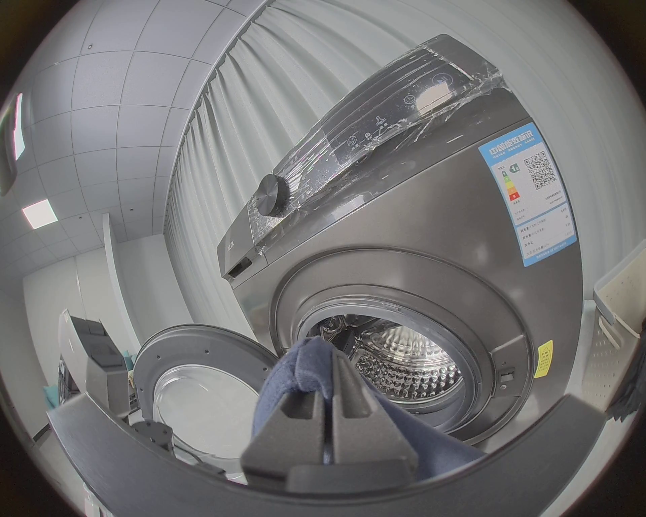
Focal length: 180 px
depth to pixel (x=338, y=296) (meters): 0.237
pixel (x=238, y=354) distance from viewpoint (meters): 0.310
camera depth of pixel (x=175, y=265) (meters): 2.998
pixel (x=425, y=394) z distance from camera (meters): 0.303
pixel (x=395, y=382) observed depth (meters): 0.401
